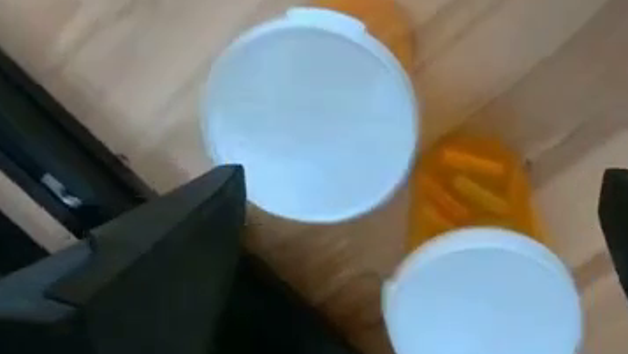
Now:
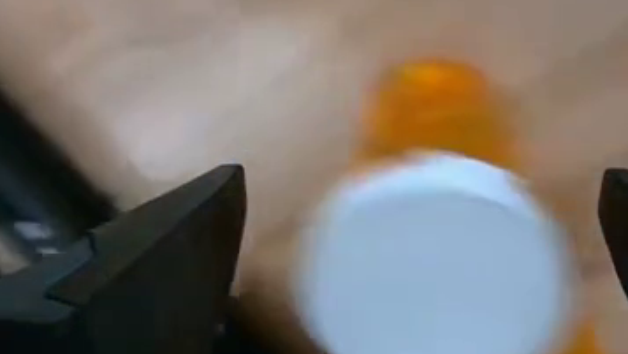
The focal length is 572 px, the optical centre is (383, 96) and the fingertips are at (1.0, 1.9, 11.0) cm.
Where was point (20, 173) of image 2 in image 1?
[41, 137]
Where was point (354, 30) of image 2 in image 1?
out of view
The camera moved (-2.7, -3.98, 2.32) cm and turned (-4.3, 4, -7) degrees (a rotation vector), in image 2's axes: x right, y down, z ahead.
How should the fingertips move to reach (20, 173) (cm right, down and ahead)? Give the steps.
In image 1: (41, 137)
Lens distortion: small
With the camera's turn undone = (41, 137) rotated by (4.3, -4, 7) degrees = (-16, 49)
Parallax in y = 49 - 173 = -124 px
Pixels from centre = 49 - 96 = -47 px
Depth = (focal length * move down - pixels from centre * move ahead) / parallax = (572 * (-3.98) - (-47) * 2.32) / (-124) = (-2276.56 - (-109.04)) / (-124) = -2167.52 / (-124) = 17.5 cm
Right of the camera ≈ -11.3 cm
Down from the camera ≈ 2.4 cm
From the fingertips = (right, down, depth) - fingertips = (-11.3, 2.4, 17.5) - (1.0, 1.9, 11.0) = (-12.3, 0.5, 6.5) cm
If I closed now, would that point be between the fingertips? no
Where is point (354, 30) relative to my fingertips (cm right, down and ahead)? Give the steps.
In image 1: out of view, so can't triangulate
Estimated depth ≈ 15.8 cm
Right of the camera = (x - centre x) * depth / focal length = (354 - 383) * 15.8 / 572 = -0.8 cm
Down from the camera = (y - centre y) * depth / focal length = (30 - 96) * 15.8 / 572 = -1.8 cm
From the fingertips = (right, down, depth) - fingertips = (-0.8, -1.8, 15.8) - (1.0, 1.9, 11.0) = (-1.8, -3.7, 4.8) cm
If I closed now, would that point be between the fingertips? no
